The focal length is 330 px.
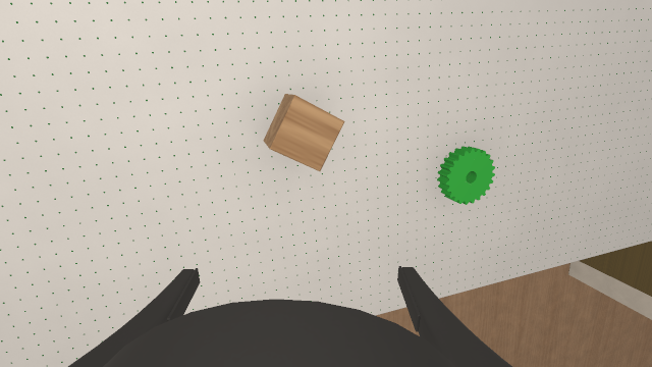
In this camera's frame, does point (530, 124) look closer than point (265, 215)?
No

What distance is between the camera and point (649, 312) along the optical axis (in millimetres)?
1390

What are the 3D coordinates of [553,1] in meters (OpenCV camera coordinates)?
(0.172, -0.137, 0.252)

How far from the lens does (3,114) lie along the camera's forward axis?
176 mm

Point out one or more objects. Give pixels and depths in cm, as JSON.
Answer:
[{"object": "gear", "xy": [458, 170], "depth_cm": 25.4}, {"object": "block", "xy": [303, 132], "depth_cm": 19.0}]

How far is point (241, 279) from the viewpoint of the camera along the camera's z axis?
24.0cm

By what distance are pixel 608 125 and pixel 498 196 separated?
12.5cm

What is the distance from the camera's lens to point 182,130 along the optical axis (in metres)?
0.203

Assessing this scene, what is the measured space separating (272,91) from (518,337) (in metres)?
2.041

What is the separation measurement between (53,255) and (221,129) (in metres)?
0.125

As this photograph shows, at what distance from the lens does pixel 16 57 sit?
6.73 inches

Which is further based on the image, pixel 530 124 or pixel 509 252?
pixel 509 252

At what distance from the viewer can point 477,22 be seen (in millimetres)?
239

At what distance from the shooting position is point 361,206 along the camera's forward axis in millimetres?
252

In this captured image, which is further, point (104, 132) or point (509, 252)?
point (509, 252)

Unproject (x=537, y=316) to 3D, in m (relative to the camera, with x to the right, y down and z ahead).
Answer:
(1.101, 0.692, 1.743)

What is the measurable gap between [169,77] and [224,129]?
0.042 m

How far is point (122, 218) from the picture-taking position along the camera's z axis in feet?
0.676
